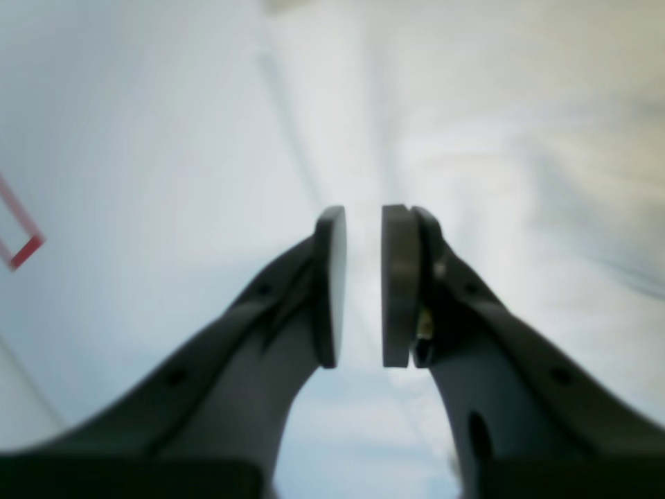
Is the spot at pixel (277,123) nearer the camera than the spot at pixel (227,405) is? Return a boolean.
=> False
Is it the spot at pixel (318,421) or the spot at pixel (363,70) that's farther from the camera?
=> The spot at pixel (318,421), I'd say.
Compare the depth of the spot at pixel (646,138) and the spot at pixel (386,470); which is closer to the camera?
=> Going with the spot at pixel (646,138).
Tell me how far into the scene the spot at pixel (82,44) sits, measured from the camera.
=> 27.6 cm from the camera.
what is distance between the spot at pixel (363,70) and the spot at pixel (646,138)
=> Close to 12.1 cm.
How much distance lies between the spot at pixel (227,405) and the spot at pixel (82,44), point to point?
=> Estimated: 30.9 cm.
